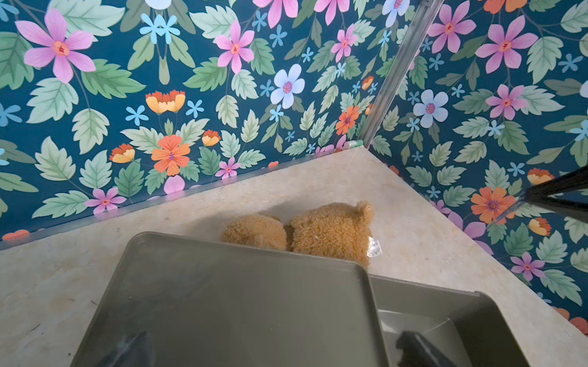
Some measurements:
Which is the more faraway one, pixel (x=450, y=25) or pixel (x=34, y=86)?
pixel (x=450, y=25)
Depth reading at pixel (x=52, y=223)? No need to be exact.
42 centimeters, roughly.
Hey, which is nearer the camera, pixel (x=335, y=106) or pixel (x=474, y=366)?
It looks like pixel (x=474, y=366) is nearer.
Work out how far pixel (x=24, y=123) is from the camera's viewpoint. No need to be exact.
Depth: 33 centimeters.
